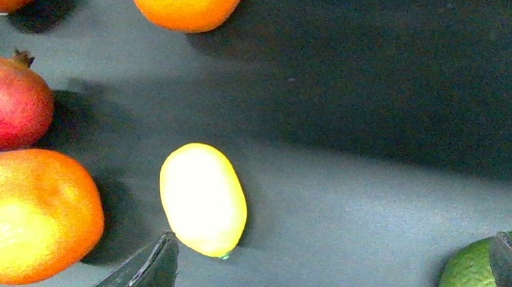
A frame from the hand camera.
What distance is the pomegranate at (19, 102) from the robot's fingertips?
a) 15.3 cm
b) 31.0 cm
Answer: b)
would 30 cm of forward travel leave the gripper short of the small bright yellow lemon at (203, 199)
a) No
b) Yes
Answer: a)
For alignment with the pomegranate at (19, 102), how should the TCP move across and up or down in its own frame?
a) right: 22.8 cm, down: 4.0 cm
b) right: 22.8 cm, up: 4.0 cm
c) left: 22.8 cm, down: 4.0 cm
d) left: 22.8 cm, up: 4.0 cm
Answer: c)
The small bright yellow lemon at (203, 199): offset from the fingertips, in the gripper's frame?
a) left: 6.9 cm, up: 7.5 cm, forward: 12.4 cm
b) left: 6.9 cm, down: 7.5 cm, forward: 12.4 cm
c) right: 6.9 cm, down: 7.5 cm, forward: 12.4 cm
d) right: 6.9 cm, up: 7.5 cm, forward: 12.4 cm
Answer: b)
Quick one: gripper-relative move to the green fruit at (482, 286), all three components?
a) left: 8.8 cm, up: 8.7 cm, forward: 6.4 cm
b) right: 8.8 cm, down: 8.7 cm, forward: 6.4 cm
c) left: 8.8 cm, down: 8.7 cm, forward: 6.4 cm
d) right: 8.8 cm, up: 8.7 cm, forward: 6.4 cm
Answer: b)
